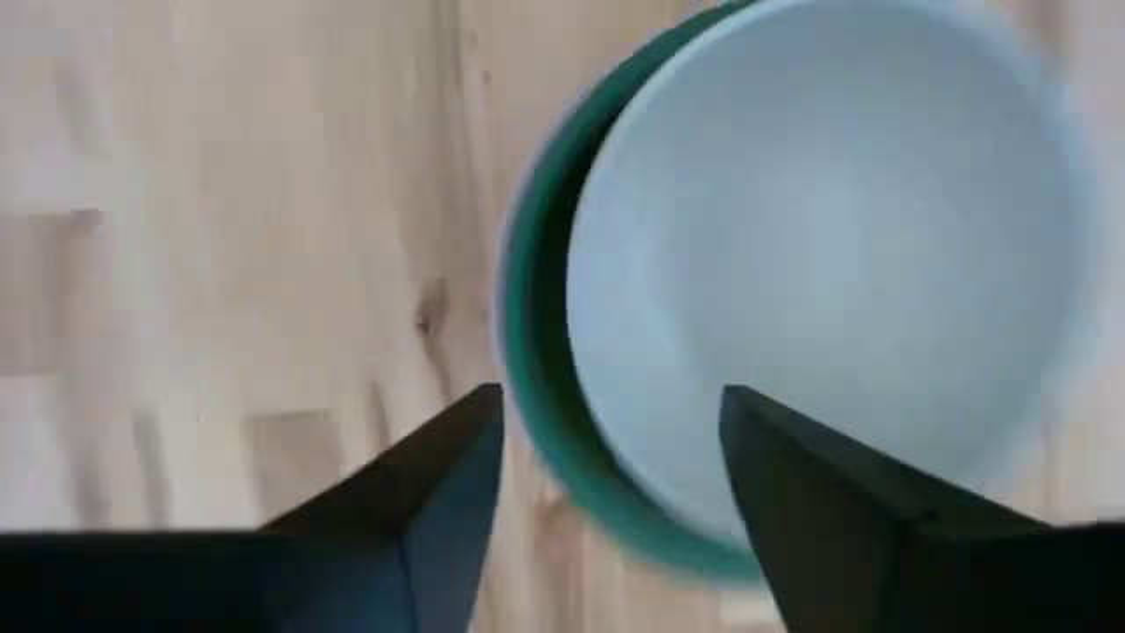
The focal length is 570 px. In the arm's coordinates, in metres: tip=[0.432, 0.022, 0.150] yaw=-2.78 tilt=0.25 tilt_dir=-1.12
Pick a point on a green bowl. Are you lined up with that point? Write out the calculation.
Green bowl: pixel (533, 341)
Spot straight below the gripper: (593, 318)
Offset right in the image ~ -0.021 m
Offset up in the image ~ 0.005 m (measured in the arm's xy plane; from this camera angle, the point appears below the landing spot)
Image right, in the arm's axes = (cos(yaw), sin(yaw)) = (cos(-2.78), sin(-2.78)) = (-0.935, -0.354)
Image up, in the arm's axes = (-sin(yaw), cos(yaw)) = (0.354, -0.935)
Move = offset right * image right + offset up * image up = -0.021 * (-0.935, -0.354) + 0.005 * (0.354, -0.935) = (0.021, 0.003) m
New position = tip + move = (0.432, 0.022) + (0.021, 0.003) = (0.453, 0.025) m
Length of the move = sqrt(0.021**2 + 0.003**2) = 0.021 m
Lined up (within 0.02 m)? 0.021 >= 0.02, so no
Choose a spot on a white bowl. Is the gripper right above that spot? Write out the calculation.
White bowl: pixel (907, 280)
Spot straight below the gripper: (593, 318)
Offset right in the image ~ 0.097 m
Offset up in the image ~ 0.022 m
Image right, in the arm's axes = (cos(yaw), sin(yaw)) = (cos(-2.78), sin(-2.78)) = (-0.935, -0.354)
Image up, in the arm's axes = (-sin(yaw), cos(yaw)) = (0.354, -0.935)
Move = offset right * image right + offset up * image up = 0.097 * (-0.935, -0.354) + 0.022 * (0.354, -0.935) = (-0.083, -0.055) m
New position = tip + move = (0.432, 0.022) + (-0.083, -0.055) = (0.349, -0.033) m
Length of the move = sqrt((-0.083)**2 + (-0.055)**2) = 0.100 m
Lined up (within 0.02 m)? 0.100 >= 0.02, so no
